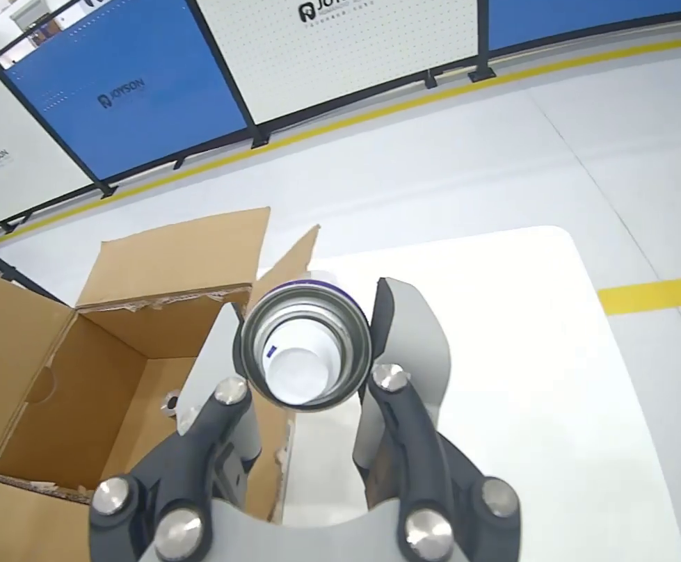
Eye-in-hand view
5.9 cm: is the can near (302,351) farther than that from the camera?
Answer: Yep.
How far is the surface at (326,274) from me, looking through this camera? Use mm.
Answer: Around 554 mm.
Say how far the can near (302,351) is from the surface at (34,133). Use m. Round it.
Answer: Around 3.34 m.
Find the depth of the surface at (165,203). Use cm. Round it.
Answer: Around 230 cm.
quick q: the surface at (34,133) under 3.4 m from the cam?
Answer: Yep.
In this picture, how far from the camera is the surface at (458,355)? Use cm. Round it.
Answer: Around 42 cm.
